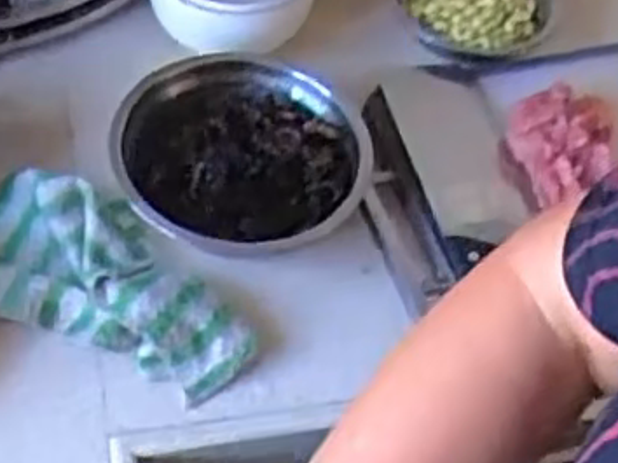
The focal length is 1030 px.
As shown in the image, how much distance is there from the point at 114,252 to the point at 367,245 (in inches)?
6.73

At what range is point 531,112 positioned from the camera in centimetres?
74.5

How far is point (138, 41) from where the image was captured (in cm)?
81.8

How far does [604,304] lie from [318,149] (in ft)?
1.072

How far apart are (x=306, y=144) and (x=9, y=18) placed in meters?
0.252

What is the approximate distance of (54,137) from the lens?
74.7cm

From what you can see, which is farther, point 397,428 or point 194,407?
point 194,407

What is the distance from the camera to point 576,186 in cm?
71.4

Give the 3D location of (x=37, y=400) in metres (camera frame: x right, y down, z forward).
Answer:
(-0.163, 0.101, 0.617)

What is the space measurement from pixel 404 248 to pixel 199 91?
0.603ft

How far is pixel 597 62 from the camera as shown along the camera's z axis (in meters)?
0.818

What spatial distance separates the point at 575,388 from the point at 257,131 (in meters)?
0.337

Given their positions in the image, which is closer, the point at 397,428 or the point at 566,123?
the point at 397,428

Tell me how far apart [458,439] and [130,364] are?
26.4 centimetres

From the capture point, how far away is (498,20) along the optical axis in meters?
0.832

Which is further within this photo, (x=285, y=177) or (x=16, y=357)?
(x=285, y=177)

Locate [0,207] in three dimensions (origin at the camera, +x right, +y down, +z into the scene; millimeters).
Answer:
(-216, -17, 708)

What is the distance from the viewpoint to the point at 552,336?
1.453 feet

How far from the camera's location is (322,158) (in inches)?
27.78

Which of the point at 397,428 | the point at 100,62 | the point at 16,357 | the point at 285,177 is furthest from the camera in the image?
the point at 100,62

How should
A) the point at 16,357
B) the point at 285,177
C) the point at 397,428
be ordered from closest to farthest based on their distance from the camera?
the point at 397,428, the point at 16,357, the point at 285,177

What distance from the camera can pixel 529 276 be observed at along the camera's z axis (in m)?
0.447

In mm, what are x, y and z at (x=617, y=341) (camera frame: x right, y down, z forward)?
(120, 42, 416)
